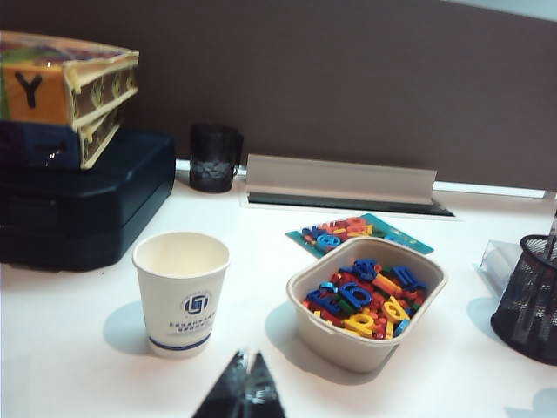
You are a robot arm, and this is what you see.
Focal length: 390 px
1. How far away along the pointing direction is the pen container @ column 531, row 300 from the gripper fingertips? Roughly is fine.
Around 230 mm
2. how far forward must the claw go to be level with the dark case @ column 79, row 205
Roughly is fine.
Around 273 mm
3. Left of the end effector or right of it, where's the dark case @ column 79, row 205?
Left
4. Could you work out how far sideways the hand needs to shift to line up with the pen container @ column 531, row 300? Roughly is fine.
243 mm to the right
